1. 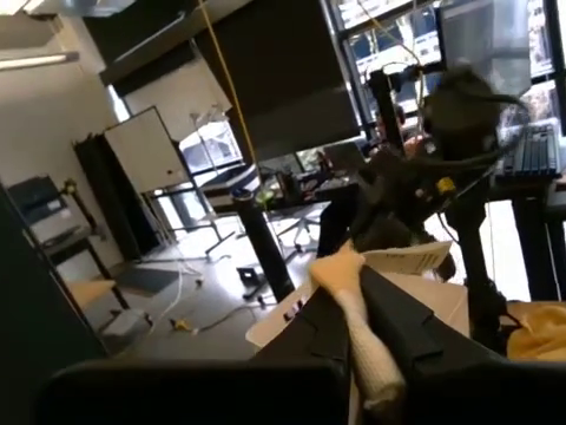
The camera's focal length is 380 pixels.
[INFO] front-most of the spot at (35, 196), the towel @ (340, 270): towel @ (340, 270)
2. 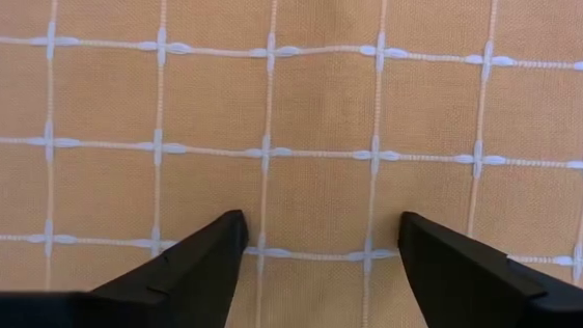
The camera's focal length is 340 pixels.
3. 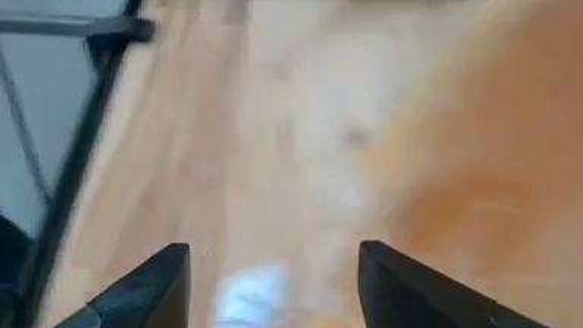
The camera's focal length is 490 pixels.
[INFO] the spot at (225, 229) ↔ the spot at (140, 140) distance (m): 0.1
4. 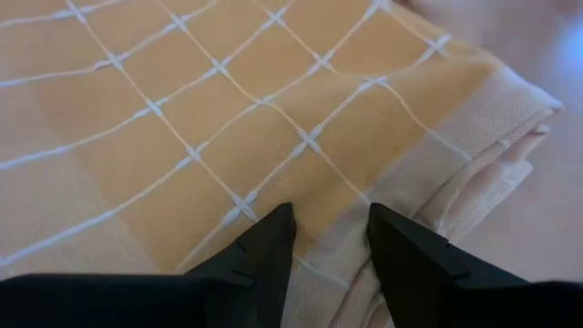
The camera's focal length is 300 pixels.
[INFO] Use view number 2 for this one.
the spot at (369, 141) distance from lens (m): 0.1
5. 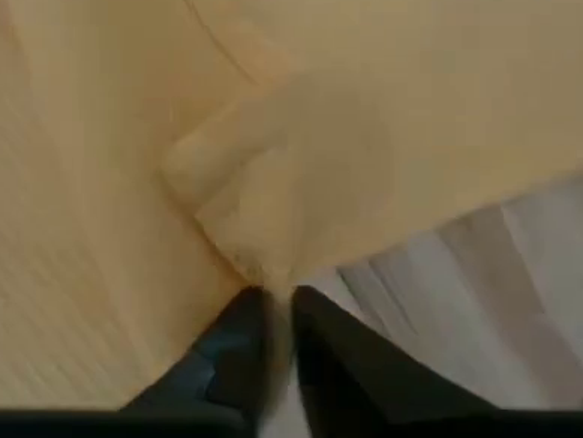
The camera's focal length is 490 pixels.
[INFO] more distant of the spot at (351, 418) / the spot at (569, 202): spot at (569, 202)
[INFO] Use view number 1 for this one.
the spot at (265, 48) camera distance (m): 3.4
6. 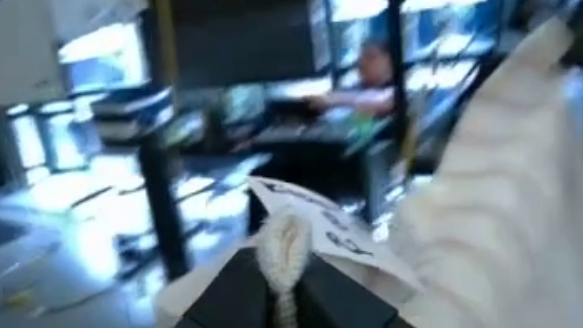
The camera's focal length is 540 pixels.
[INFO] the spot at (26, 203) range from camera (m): 4.1
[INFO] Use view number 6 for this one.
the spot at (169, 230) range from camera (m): 2.6
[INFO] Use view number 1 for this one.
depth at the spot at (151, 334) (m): 3.3
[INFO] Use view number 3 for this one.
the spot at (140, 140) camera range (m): 0.3
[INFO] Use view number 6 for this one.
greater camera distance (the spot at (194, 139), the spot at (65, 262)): spot at (65, 262)
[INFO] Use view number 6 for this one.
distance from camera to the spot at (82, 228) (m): 3.7
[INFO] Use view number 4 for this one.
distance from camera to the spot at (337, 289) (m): 0.1
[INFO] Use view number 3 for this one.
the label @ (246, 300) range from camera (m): 0.3
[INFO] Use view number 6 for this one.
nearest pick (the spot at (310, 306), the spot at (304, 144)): spot at (310, 306)
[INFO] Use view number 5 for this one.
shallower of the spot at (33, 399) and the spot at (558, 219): spot at (33, 399)
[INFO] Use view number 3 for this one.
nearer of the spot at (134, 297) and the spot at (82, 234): spot at (134, 297)
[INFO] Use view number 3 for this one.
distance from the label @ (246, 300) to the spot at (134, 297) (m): 0.2
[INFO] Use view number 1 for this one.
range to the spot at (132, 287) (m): 4.4
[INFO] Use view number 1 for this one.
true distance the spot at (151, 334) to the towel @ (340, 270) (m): 3.5
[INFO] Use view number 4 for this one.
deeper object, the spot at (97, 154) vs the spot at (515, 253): spot at (97, 154)
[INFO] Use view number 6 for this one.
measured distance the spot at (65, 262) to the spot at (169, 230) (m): 1.1
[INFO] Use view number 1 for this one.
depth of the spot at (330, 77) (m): 3.3
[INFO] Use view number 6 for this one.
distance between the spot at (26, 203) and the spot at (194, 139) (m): 2.2
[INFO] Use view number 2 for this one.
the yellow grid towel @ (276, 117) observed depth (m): 0.1
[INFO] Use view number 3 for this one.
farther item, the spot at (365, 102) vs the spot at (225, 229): spot at (365, 102)
